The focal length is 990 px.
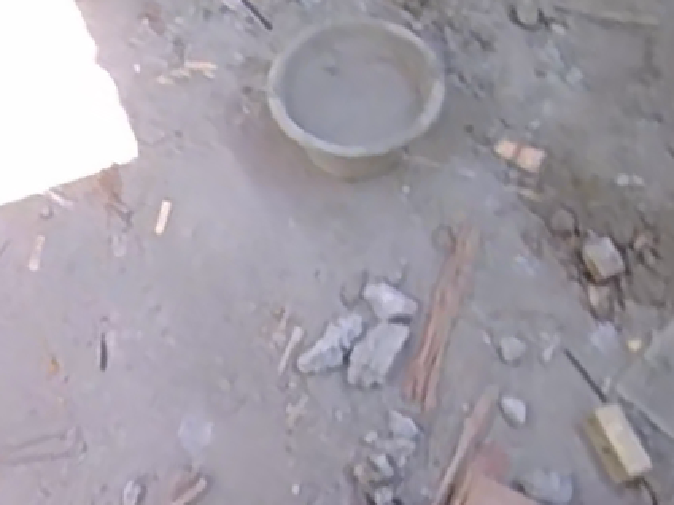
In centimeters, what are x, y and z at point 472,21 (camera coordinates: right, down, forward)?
(23.0, -40.1, 174.2)

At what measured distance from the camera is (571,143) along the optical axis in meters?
1.64

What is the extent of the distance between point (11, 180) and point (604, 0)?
1.05 m

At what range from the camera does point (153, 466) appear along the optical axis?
1334mm

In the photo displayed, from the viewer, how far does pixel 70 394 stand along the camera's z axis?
137.7 centimetres

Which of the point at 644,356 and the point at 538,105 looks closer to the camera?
the point at 644,356

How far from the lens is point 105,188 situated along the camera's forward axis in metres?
1.53

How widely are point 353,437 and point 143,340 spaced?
327mm

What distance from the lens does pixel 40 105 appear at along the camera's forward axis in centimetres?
156.3

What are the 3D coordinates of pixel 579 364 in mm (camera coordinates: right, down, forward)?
(343, 160, 1499)

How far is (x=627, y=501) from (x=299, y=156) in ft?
2.23

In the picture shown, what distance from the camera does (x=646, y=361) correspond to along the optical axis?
58.94 inches

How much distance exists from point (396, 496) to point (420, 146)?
55.1cm

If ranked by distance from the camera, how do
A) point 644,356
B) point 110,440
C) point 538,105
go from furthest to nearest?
1. point 538,105
2. point 644,356
3. point 110,440

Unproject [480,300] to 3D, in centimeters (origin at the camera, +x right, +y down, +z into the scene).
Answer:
(21.1, 7.1, 153.7)

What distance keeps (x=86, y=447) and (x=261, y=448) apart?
0.787 ft

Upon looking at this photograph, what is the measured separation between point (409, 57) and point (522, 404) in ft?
1.75

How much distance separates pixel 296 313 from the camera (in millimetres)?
1446

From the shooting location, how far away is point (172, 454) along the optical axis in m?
1.34

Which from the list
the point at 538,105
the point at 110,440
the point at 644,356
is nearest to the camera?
the point at 110,440

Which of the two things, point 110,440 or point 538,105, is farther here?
point 538,105

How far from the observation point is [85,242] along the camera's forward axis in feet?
4.84
